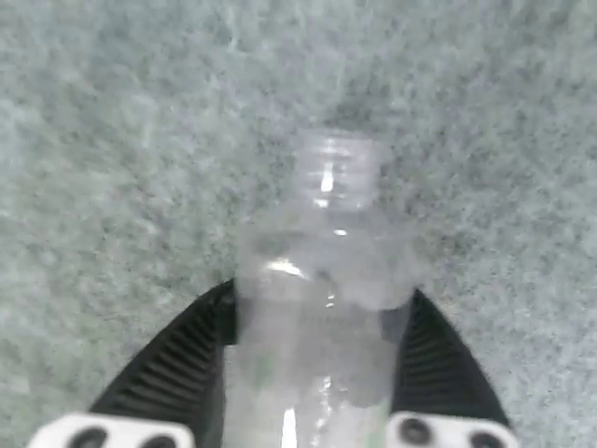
Find the depth of point (577, 192).
Answer:
I'd say 0.120 metres.
Depth of point (184, 204) from the viewer?
Answer:
Its depth is about 0.117 metres.
how far away is point (187, 177) from the camera in this shot
Answer:
Maybe 0.114 metres.
